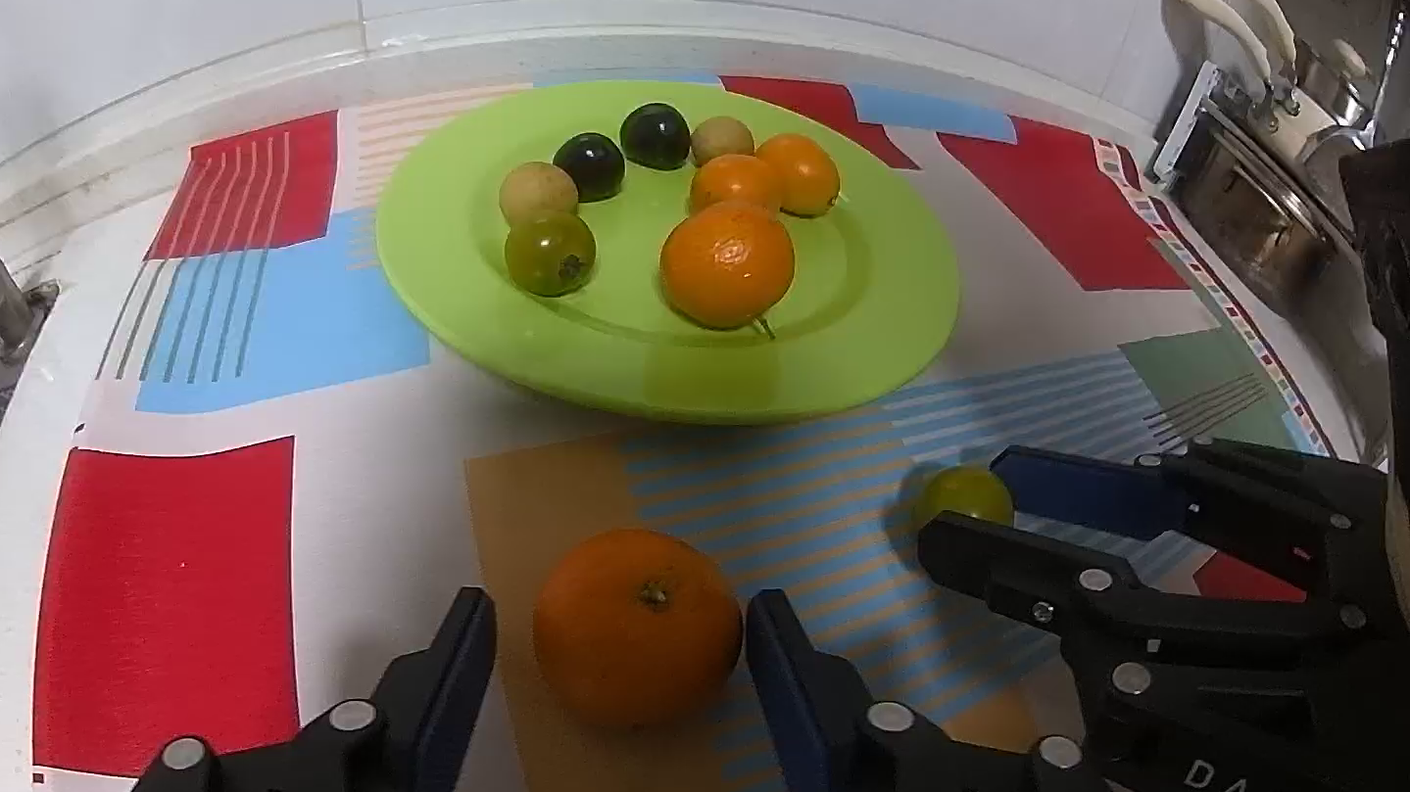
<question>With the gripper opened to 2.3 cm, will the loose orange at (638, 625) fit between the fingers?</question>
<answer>No.</answer>
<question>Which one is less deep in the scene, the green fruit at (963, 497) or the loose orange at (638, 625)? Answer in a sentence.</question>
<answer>Pretty sure it's the loose orange.</answer>
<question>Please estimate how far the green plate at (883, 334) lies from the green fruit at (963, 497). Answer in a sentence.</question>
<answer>It's about 6.5 cm.</answer>
